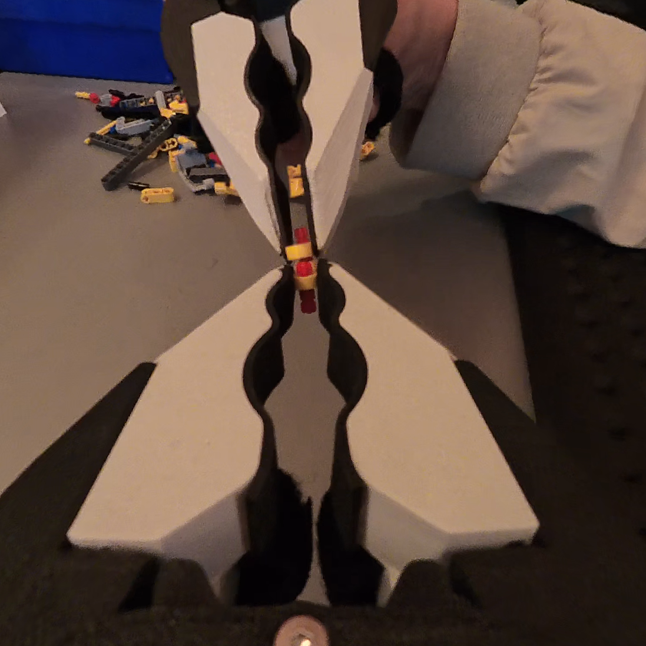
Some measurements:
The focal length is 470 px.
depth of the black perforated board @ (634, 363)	24 cm
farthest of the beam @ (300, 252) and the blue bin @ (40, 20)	the blue bin
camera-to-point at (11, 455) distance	21 cm
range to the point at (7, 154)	38 cm
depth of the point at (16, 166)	37 cm
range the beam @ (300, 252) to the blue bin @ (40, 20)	47 cm
